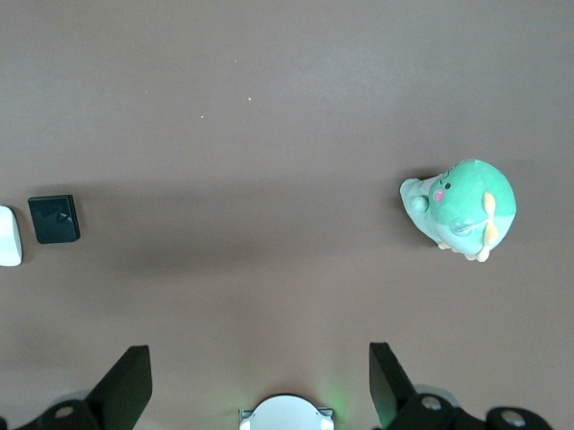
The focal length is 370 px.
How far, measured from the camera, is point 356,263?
66.4 cm

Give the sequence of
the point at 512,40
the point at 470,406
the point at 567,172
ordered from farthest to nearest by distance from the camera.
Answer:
the point at 470,406, the point at 567,172, the point at 512,40

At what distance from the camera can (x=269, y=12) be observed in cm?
56.8

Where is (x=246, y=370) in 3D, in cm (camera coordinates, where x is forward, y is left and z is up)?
(72.4, 7.9, -30.6)

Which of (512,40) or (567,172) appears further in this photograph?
(567,172)

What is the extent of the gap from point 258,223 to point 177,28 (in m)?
0.338

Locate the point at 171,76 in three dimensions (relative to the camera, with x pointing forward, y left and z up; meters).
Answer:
(0.595, 0.186, 0.223)

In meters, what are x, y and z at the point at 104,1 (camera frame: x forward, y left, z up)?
(0.570, 0.283, 0.332)

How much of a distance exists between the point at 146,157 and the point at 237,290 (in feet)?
0.931

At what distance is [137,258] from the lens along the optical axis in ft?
2.207

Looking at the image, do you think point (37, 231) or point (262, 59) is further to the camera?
point (37, 231)

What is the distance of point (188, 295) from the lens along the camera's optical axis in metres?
0.688

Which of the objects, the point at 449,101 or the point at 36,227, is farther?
the point at 36,227

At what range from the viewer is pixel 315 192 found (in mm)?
635

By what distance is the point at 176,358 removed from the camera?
721 mm

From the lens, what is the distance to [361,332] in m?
0.697

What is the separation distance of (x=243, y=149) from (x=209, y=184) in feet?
0.281

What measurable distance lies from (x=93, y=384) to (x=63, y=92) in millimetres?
562

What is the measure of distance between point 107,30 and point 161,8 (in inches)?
3.69

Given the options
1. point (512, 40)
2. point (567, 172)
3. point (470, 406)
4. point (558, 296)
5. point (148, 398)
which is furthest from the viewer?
point (470, 406)

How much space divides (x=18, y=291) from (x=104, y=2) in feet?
1.774

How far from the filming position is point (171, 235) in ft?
2.166

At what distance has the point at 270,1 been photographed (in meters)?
0.564
